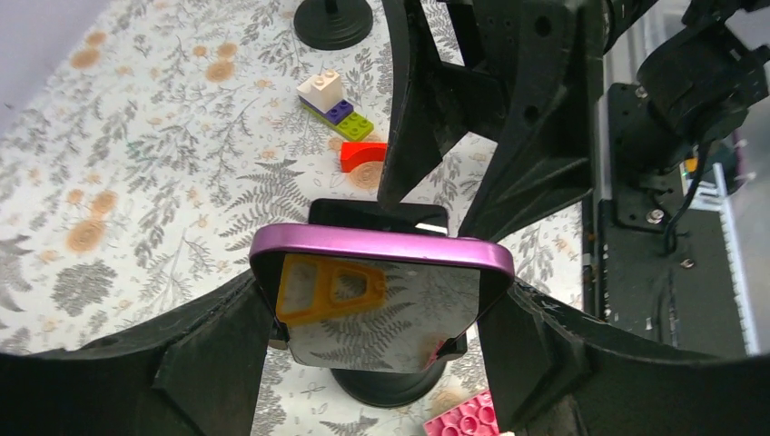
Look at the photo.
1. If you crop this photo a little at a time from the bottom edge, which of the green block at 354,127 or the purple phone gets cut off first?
the purple phone
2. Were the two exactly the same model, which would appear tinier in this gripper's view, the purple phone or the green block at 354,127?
the green block
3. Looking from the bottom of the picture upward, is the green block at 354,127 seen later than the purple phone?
yes
